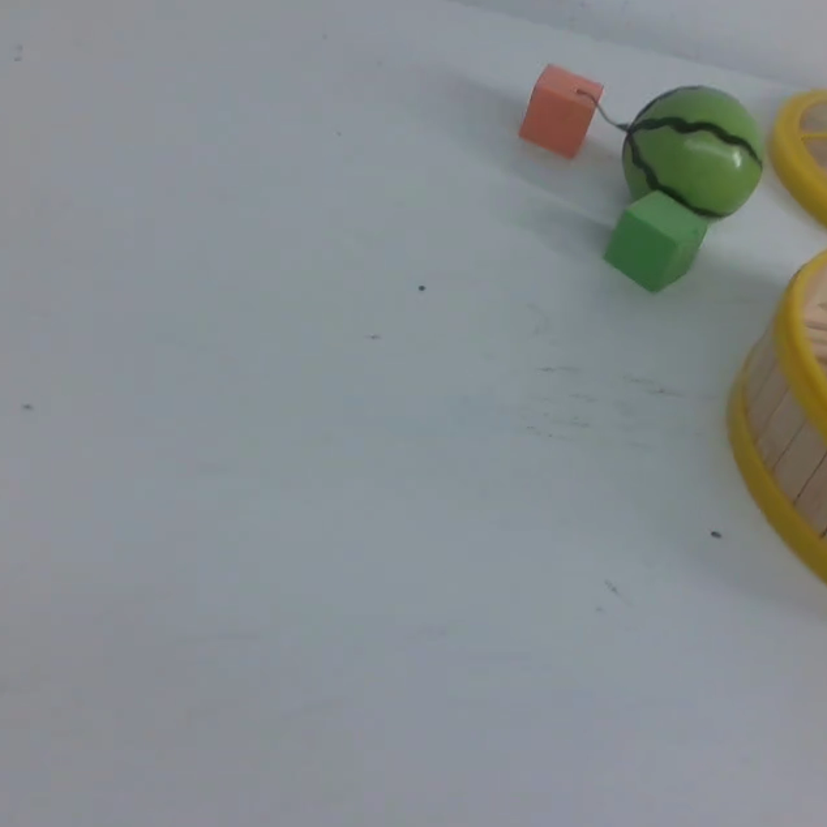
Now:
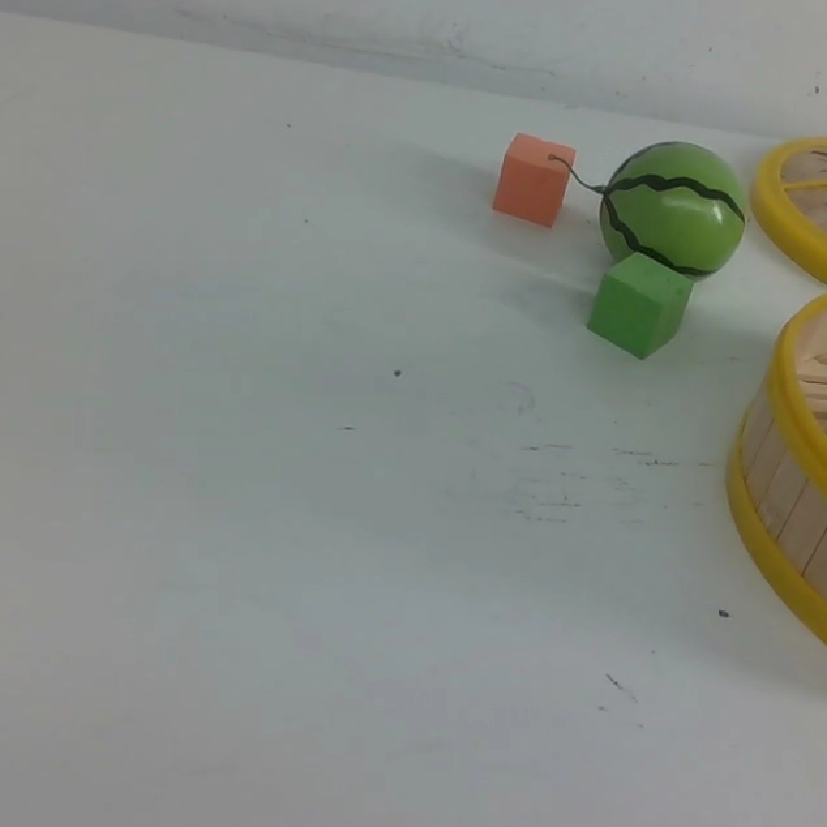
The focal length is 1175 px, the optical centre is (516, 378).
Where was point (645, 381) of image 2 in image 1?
[655, 314]
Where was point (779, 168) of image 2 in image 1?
[798, 118]
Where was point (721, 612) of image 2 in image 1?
[713, 532]
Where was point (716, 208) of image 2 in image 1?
[736, 153]
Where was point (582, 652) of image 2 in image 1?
[583, 561]
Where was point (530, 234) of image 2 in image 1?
[553, 164]
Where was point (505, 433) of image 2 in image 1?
[521, 354]
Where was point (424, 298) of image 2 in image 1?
[449, 218]
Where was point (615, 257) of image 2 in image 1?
[634, 194]
